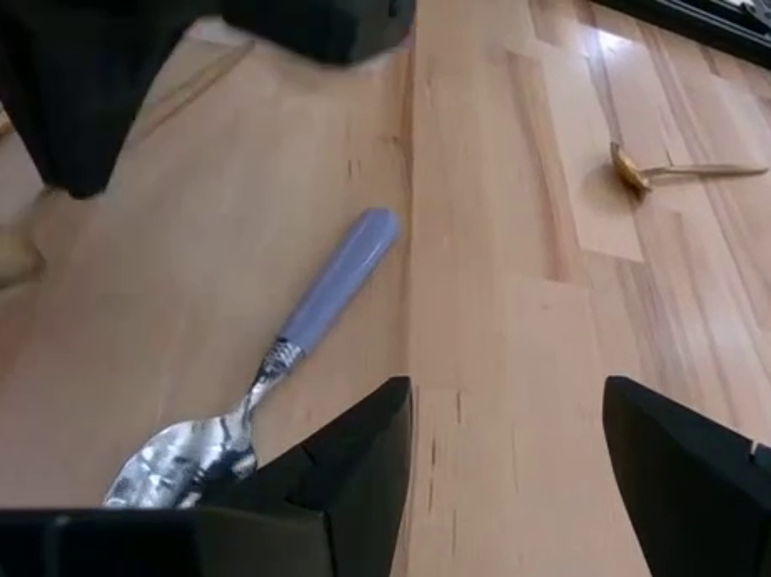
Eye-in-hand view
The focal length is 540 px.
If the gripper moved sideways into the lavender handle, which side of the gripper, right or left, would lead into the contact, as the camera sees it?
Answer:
Left
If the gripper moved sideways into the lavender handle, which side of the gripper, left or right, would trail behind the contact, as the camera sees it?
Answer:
Right
